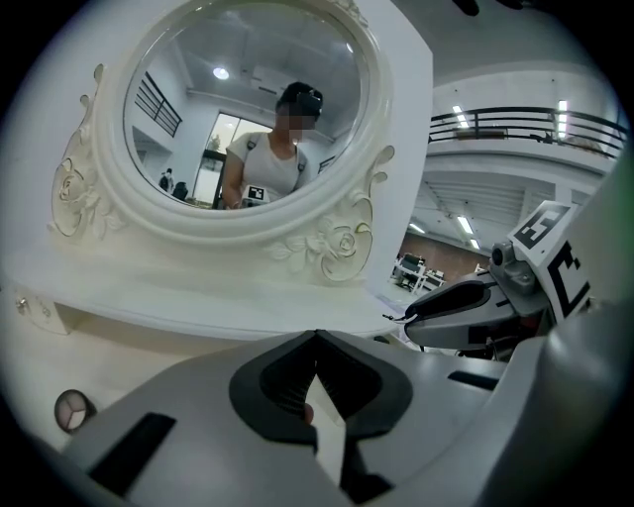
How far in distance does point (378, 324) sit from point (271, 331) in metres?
0.17

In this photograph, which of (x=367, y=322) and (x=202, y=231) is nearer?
(x=202, y=231)

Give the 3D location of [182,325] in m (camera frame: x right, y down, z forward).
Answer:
(-0.127, 0.067, 0.108)

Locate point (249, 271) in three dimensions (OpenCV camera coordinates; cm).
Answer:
(-10.9, 2.7, 23.2)

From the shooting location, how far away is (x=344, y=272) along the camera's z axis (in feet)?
1.02

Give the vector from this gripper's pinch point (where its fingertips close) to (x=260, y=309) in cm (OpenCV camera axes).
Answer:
(-7.8, 1.4, 6.5)

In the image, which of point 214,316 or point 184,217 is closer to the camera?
point 214,316

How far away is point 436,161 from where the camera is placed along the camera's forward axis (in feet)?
5.70

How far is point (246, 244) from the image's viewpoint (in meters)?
0.21

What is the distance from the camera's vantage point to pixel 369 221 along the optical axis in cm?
29.6

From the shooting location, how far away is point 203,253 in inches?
7.59

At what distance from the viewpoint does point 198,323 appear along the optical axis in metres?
0.12

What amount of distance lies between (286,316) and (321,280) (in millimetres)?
126

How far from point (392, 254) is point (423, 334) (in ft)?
1.13

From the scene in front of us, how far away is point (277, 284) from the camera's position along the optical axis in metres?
0.25

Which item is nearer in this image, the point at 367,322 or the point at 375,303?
the point at 367,322

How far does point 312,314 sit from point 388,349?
0.474ft

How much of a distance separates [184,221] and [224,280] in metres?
0.10

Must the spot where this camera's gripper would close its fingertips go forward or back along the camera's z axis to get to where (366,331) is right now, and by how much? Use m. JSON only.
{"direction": "forward", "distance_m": 0.084}

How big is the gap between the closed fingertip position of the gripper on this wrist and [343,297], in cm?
18.0

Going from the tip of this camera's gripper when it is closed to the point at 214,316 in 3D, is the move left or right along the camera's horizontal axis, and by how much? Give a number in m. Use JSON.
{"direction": "left", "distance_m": 0.115}

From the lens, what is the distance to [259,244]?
8.84 inches

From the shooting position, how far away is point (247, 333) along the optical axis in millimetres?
134

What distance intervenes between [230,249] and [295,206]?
0.12 meters

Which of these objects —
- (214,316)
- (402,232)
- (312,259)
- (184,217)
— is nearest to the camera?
(214,316)

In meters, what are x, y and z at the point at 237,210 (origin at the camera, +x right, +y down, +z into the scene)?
(-0.110, -0.063, 0.191)

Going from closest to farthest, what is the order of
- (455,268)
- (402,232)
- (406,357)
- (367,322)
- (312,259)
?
1. (406,357)
2. (367,322)
3. (312,259)
4. (402,232)
5. (455,268)
